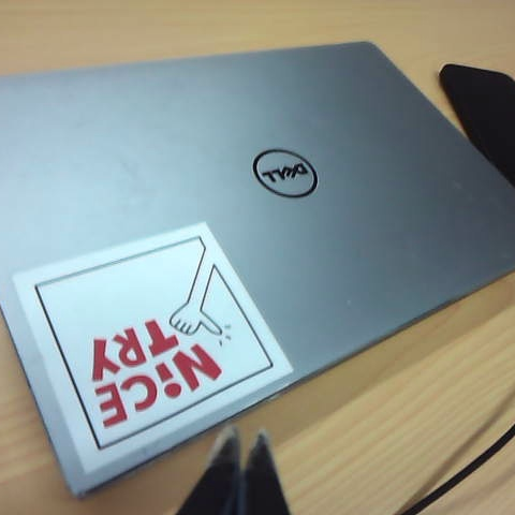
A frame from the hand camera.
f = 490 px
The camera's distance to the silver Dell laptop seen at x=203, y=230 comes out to 25.1cm.
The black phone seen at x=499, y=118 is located 40.9cm from the end effector's fingertips.
